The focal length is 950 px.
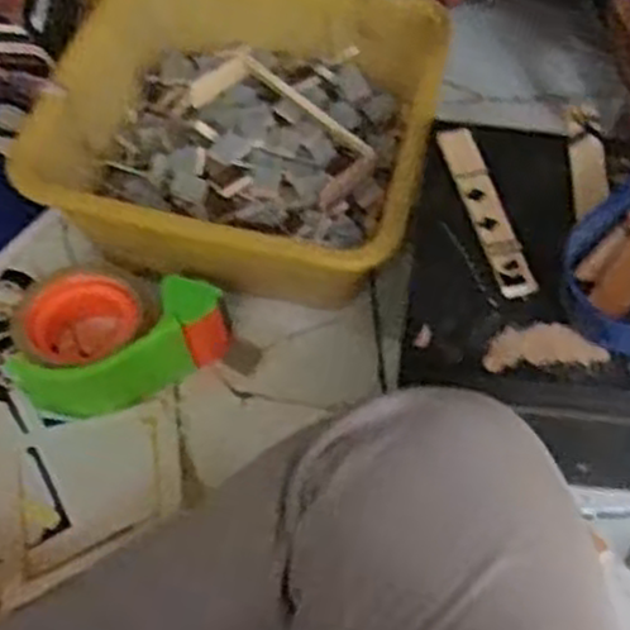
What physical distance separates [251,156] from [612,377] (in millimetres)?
321

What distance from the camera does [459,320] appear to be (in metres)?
0.580

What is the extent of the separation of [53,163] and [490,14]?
0.428 m

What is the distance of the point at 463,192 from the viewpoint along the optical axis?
0.617 meters

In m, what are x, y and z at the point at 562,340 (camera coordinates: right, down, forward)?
(0.147, 0.015, 0.552)

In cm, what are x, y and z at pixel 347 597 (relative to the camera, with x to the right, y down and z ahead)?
(1.5, 12.8, 42.9)

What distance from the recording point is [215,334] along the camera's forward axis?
704 millimetres

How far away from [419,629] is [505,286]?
235 mm

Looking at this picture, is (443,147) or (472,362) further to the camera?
(443,147)

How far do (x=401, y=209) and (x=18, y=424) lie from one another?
1.021ft

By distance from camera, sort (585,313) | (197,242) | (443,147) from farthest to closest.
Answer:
(197,242), (443,147), (585,313)

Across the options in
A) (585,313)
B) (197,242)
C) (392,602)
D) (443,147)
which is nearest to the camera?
(392,602)

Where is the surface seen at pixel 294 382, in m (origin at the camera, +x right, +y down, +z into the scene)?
(-0.015, 0.050, 0.706)

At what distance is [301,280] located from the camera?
0.728 meters

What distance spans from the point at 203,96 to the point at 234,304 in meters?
0.163

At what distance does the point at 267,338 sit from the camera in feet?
2.383

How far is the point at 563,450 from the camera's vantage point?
626 mm

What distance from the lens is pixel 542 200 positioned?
0.612 m

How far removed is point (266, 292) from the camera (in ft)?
2.402

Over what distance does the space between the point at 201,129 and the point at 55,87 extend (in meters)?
0.104

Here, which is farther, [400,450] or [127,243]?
[127,243]

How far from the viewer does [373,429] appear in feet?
1.483

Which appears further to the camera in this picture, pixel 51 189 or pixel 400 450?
pixel 51 189
